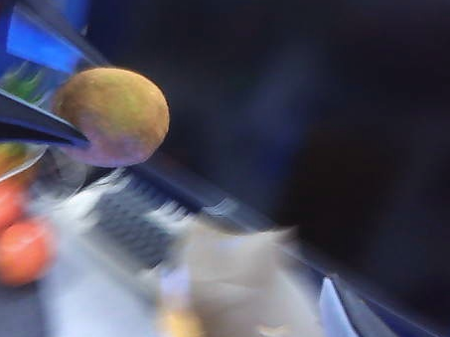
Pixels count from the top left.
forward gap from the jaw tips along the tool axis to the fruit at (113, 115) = 13.4 cm
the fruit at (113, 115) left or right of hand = Left
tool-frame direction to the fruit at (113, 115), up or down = Down
